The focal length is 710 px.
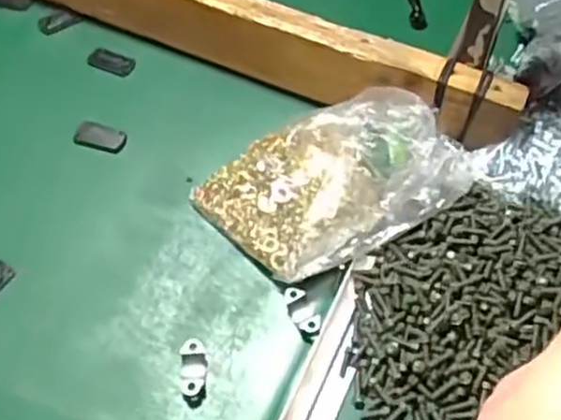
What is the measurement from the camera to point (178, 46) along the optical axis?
756mm

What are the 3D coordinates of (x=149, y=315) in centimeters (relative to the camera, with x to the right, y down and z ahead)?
(-10.9, 8.8, 61.9)

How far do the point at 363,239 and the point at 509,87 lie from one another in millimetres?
191

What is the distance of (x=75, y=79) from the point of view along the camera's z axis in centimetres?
74.8

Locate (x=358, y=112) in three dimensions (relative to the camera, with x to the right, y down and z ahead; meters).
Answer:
(0.073, -0.091, 0.650)

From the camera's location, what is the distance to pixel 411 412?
1.853ft

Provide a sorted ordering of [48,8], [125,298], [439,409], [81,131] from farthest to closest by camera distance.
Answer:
[48,8]
[81,131]
[125,298]
[439,409]

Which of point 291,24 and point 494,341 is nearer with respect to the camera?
point 494,341

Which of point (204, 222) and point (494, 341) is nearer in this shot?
point (494, 341)

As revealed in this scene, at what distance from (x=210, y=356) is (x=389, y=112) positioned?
0.253 meters

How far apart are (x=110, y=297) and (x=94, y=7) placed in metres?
0.329

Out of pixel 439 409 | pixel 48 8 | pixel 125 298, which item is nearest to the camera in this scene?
pixel 439 409

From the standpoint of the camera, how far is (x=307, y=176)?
642 millimetres

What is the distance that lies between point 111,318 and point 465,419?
30.2 centimetres

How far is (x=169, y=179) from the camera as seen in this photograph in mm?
690

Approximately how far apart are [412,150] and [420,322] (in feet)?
0.475

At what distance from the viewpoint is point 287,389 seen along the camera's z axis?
1.916ft

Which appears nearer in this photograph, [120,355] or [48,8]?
[120,355]

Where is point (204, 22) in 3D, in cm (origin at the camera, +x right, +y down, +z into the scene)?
(-7.4, -18.5, 69.9)

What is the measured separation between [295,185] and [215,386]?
7.25 inches

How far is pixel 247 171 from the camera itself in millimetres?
651

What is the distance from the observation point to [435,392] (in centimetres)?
56.9

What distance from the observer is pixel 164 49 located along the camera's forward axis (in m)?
0.759
